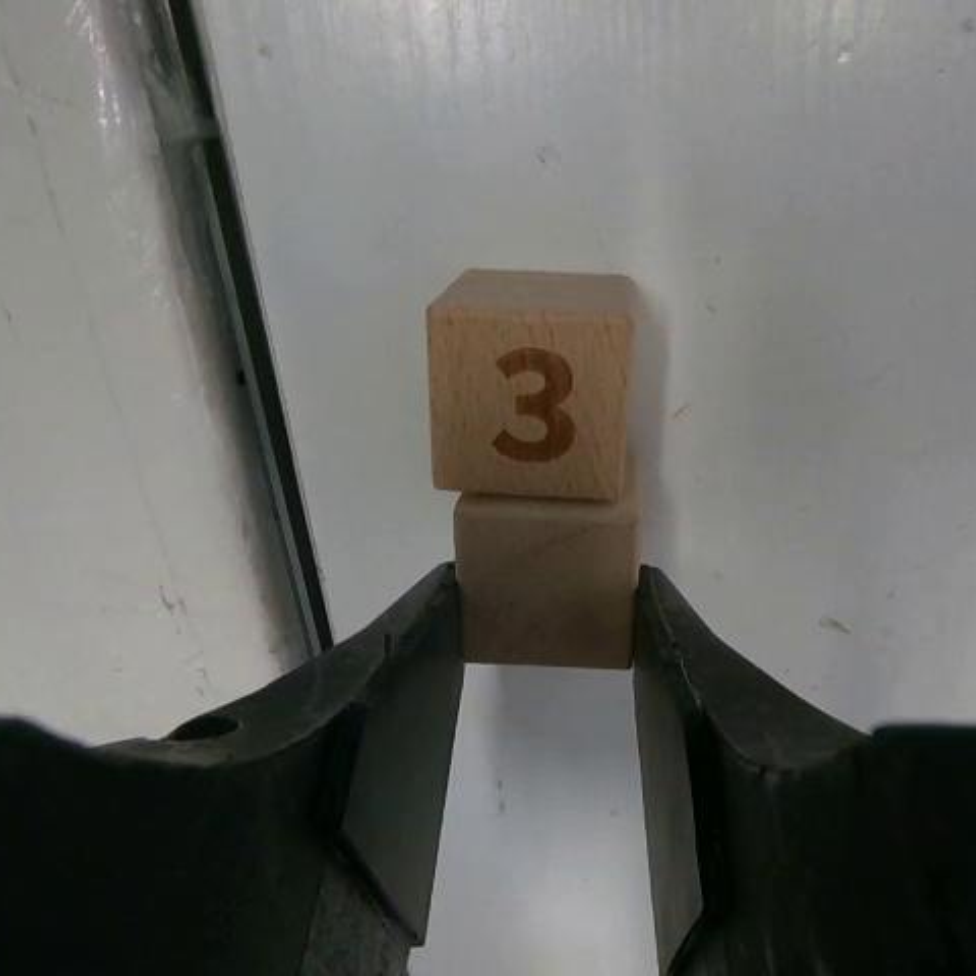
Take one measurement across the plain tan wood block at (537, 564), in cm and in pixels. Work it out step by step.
Actual span ≈ 2.9 cm
Edges: (457, 567), (638, 562)
Apparent span = √((638 - 457)² + (567 - 562)²) = 181 px
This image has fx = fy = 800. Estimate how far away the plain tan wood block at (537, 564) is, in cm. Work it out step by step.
Depth = focal length · actual span / apparent span = 800 · 2.9 / 181 = 12.8 cm
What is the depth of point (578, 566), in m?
0.129
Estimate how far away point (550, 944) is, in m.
0.218
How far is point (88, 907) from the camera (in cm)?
4.2
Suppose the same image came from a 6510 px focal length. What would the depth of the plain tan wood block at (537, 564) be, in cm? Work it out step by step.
Depth = focal length · actual span / apparent span = 6510 · 2.9 / 181 = 104.3 cm
